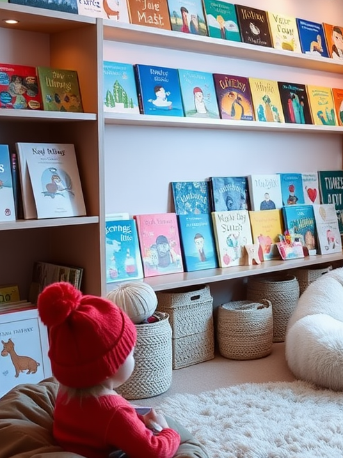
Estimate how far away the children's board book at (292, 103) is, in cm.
448.0
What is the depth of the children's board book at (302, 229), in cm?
448.4
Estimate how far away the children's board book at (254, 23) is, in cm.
415.6
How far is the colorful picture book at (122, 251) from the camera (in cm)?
350.4
